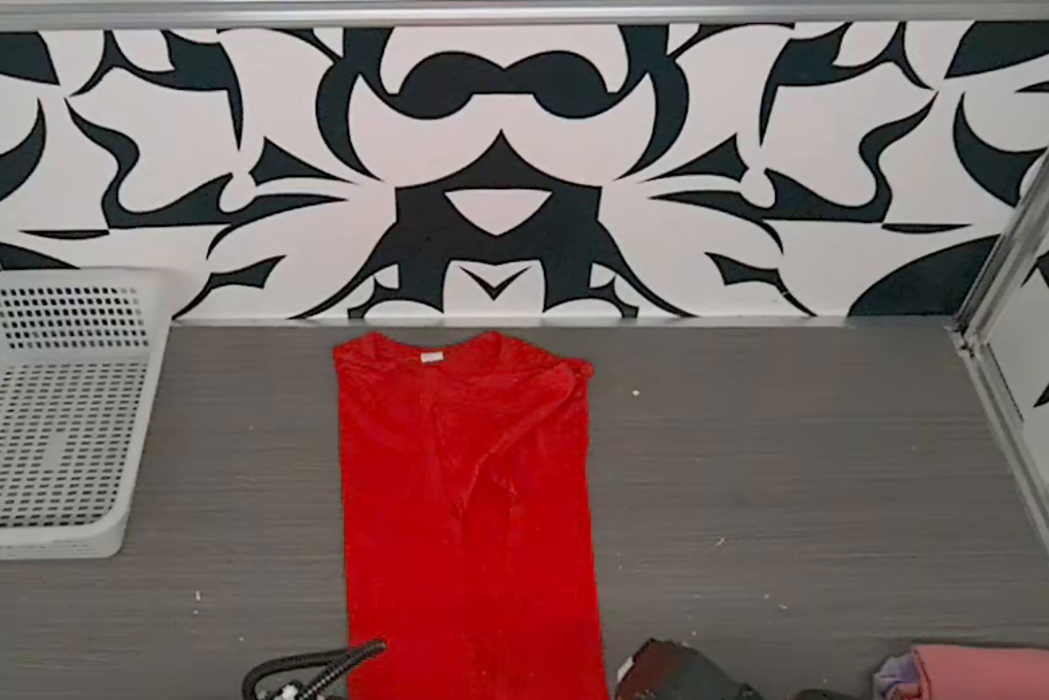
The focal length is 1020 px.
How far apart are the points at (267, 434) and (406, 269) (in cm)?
27.4
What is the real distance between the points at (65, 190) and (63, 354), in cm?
18.8
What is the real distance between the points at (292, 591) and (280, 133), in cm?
48.4
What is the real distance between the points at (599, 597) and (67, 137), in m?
0.735
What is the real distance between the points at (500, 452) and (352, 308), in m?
0.311
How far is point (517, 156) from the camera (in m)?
1.116
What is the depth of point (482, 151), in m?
1.107
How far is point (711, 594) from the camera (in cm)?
100.4
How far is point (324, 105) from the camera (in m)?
1.070
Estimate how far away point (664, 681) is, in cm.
63.4
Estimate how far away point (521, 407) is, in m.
1.150
